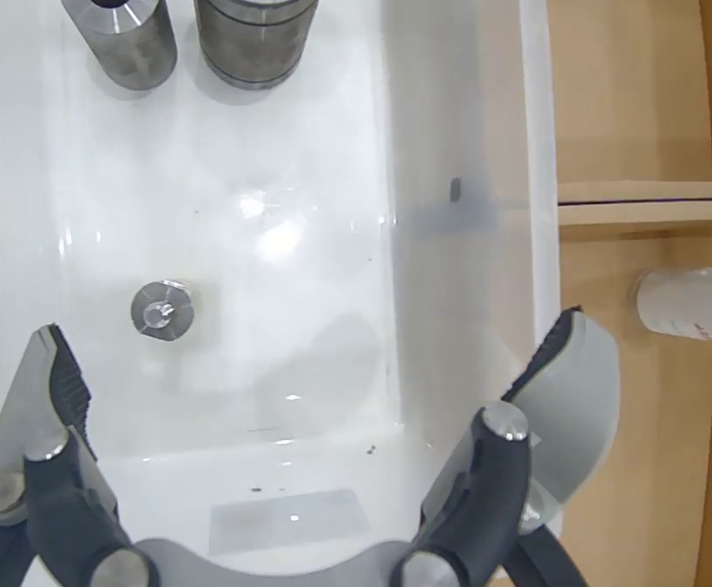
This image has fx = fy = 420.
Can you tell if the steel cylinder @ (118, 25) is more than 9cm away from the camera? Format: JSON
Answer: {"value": true}
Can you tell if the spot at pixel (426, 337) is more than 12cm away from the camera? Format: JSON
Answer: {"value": true}
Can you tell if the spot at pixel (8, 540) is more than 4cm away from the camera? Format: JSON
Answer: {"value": true}
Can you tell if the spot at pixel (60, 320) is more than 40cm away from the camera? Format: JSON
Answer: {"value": false}
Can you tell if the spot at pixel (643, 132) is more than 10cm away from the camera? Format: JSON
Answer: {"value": true}
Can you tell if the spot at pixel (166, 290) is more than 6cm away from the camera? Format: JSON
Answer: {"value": true}
